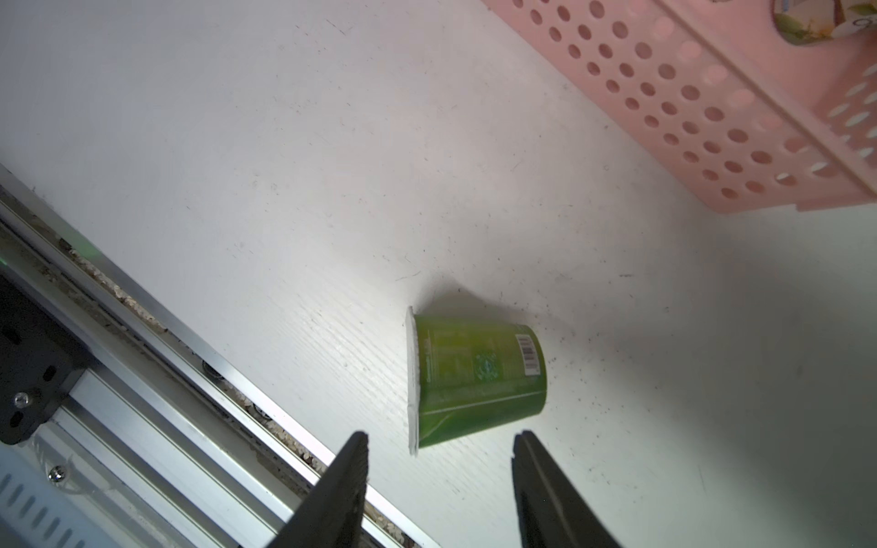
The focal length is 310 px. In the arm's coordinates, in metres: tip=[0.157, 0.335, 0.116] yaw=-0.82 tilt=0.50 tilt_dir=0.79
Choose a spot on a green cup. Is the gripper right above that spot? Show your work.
Green cup: at (476, 364)
Going straight down, the gripper lands at: (443, 396)
Gap right in the image ≈ 0.016 m
Gap up in the image ≈ 0.011 m
Image right, in the arm's axes = (cos(yaw), sin(yaw)) = (cos(-0.82), sin(-0.82)) = (0.682, -0.731)
Image up, in the arm's axes = (-sin(yaw), cos(yaw)) = (0.731, 0.682)
Move = gap right × image right + gap up × image up = 0.016 × (0.682, -0.731) + 0.011 × (0.731, 0.682) = (0.019, -0.004) m
New position = tip + move = (0.157, 0.335) + (0.019, -0.004) = (0.176, 0.331) m
Length of the move = √(0.019² + (-0.004)²) = 0.019 m
Lined up (within 0.02 m)? 0.019 < 0.02, so yes
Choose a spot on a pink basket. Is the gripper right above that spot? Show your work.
Pink basket: at (750, 111)
Going straight down, the gripper lands at: (443, 396)
Gap right in the image ≈ 0.137 m
Gap up in the image ≈ 0.120 m
Image right, in the arm's axes = (cos(yaw), sin(yaw)) = (cos(-0.82), sin(-0.82)) = (0.682, -0.731)
Image up, in the arm's axes = (-sin(yaw), cos(yaw)) = (0.731, 0.682)
Move = gap right × image right + gap up × image up = 0.137 × (0.682, -0.731) + 0.120 × (0.731, 0.682) = (0.181, -0.018) m
New position = tip + move = (0.157, 0.335) + (0.181, -0.018) = (0.338, 0.317) m
Length of the move = √(0.181² + (-0.018)²) = 0.182 m
Lined up (within 0.02 m)? 0.182 ≥ 0.02, so no
